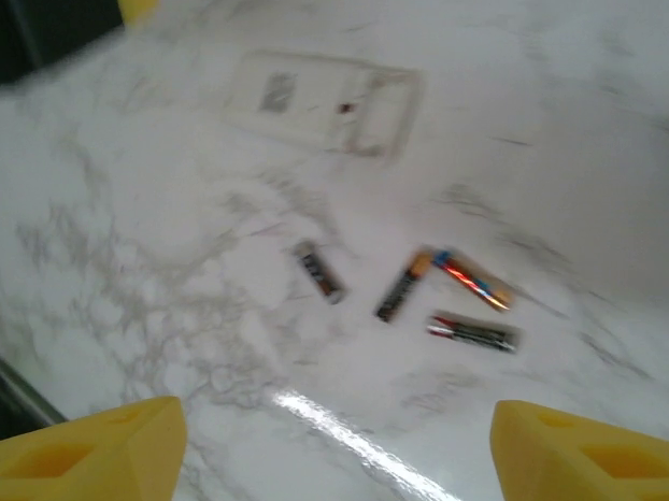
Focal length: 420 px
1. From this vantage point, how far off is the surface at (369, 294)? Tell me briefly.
Depth: 242 mm.
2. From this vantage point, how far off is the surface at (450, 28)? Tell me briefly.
Depth: 242 mm.
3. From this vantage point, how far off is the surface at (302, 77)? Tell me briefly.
Depth: 261 mm.
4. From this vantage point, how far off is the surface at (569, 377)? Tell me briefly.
Depth: 195 mm.
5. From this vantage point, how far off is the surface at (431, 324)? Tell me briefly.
Depth: 222 mm.
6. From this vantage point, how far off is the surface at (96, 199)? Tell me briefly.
Depth: 359 mm.
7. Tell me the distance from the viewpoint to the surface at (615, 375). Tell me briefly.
Approximately 187 mm.
